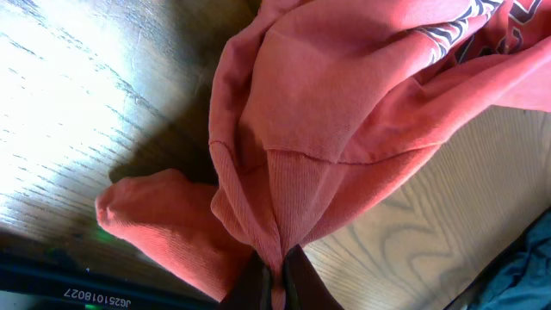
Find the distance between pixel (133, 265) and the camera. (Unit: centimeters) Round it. Around 22 cm.
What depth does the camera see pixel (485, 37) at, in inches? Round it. 9 in from the camera.
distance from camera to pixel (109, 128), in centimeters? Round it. I'd estimate 16 cm.
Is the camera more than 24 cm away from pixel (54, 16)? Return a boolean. false
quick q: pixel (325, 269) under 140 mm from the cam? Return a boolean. false
